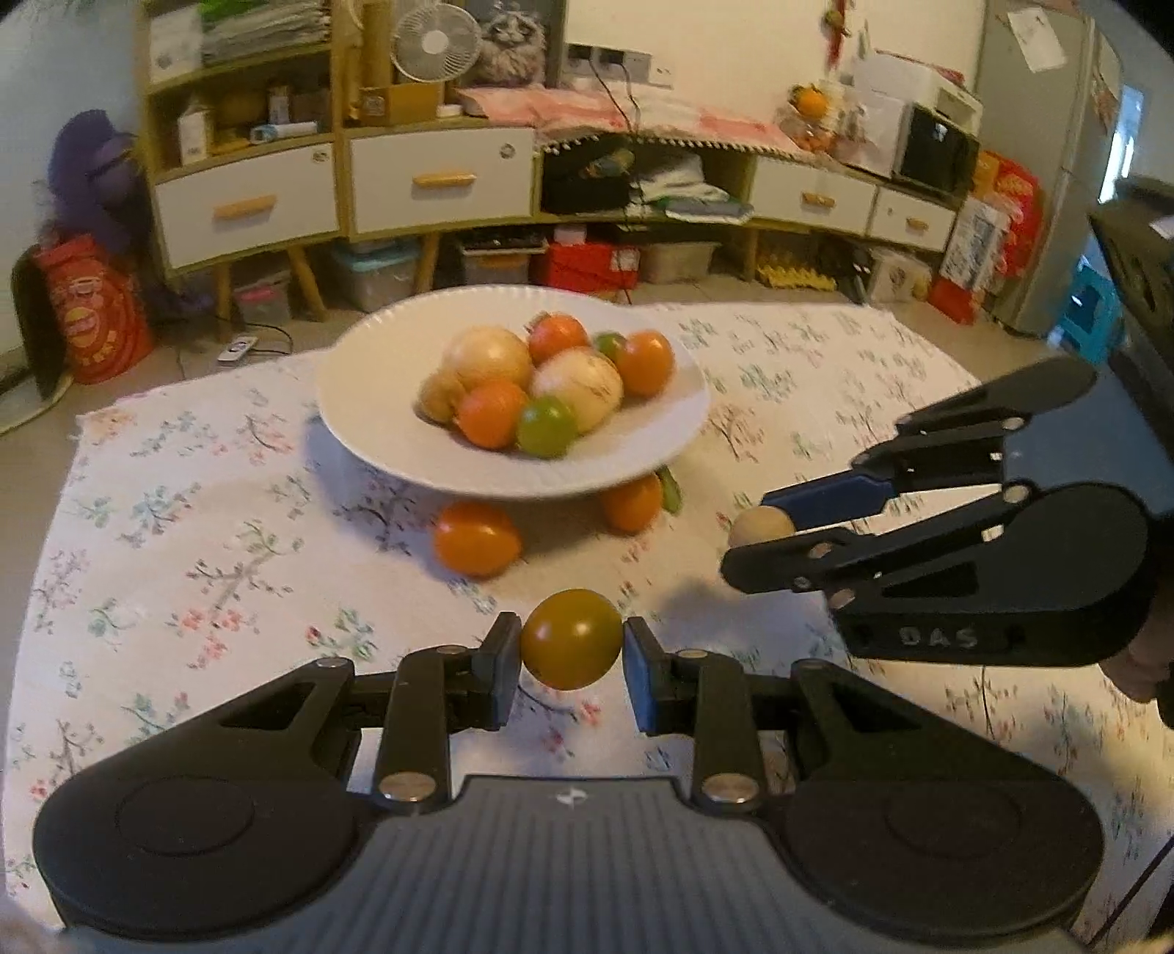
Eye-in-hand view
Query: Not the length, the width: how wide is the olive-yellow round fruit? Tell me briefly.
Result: Around 3.0 cm, I'd say.
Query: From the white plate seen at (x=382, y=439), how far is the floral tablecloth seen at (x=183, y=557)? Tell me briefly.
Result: ~11.7 cm
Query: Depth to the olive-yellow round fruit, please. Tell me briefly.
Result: It's 14.1 cm away.
